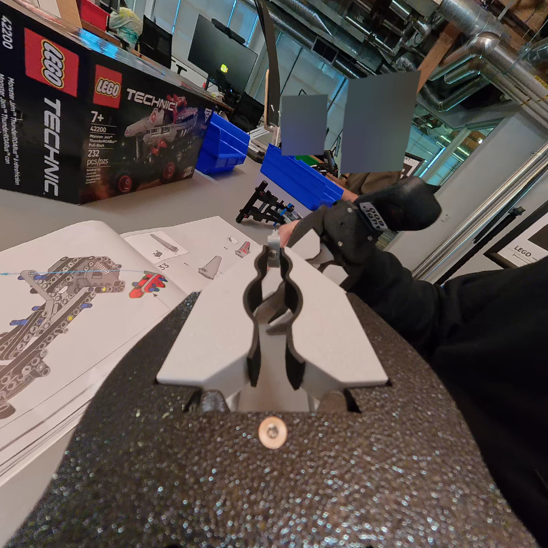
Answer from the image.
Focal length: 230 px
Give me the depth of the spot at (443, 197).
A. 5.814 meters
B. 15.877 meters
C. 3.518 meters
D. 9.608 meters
C.
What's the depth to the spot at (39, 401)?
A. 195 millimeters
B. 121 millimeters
B.
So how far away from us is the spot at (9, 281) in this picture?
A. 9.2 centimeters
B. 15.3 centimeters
B.
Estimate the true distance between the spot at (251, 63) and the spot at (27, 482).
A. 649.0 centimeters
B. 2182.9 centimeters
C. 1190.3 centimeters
A.
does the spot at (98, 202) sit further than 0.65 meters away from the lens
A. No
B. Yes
A.
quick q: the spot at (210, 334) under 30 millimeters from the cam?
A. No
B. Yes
A.
